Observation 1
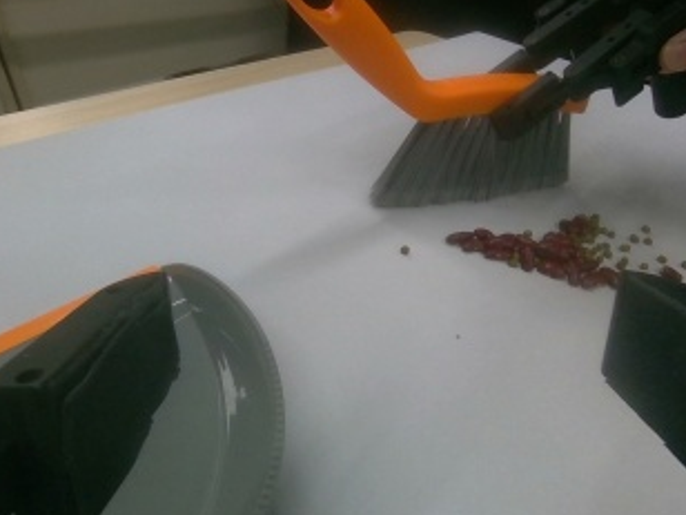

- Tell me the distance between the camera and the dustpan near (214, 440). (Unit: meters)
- Looks like 0.173 m.
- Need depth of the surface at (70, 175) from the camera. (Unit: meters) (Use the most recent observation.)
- Roughly 0.299 m.
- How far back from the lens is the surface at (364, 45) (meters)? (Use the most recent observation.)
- Depth: 0.227 m.
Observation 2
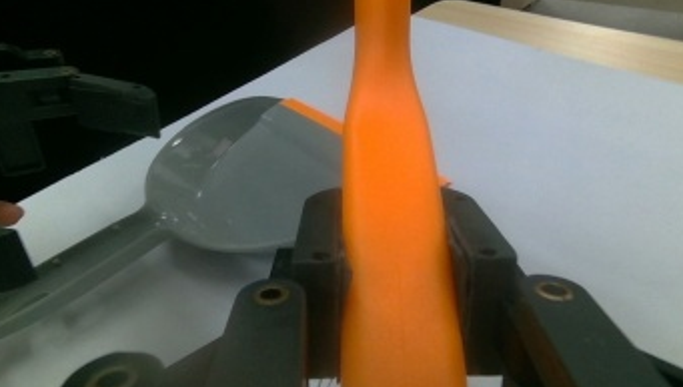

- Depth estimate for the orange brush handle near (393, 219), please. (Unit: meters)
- 0.083 m from the camera.
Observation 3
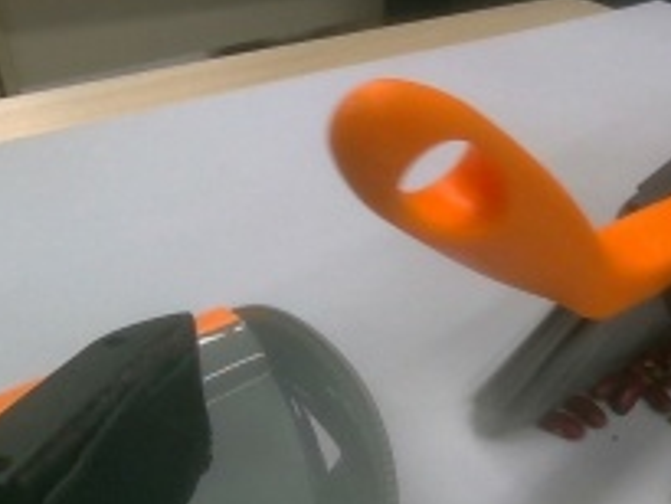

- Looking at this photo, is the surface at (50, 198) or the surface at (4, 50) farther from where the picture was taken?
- the surface at (4, 50)
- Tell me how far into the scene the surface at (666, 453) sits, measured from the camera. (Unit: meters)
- Estimated at 0.210 m.
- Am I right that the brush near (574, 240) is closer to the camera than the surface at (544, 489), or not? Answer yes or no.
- Yes
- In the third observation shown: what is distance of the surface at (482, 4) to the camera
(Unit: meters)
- Its depth is about 1.462 m.
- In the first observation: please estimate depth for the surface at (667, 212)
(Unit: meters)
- The camera is 0.327 m from the surface at (667, 212).
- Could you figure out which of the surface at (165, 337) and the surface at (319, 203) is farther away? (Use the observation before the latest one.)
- The surface at (165, 337), by depth.
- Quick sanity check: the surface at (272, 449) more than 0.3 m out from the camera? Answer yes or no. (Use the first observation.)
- No
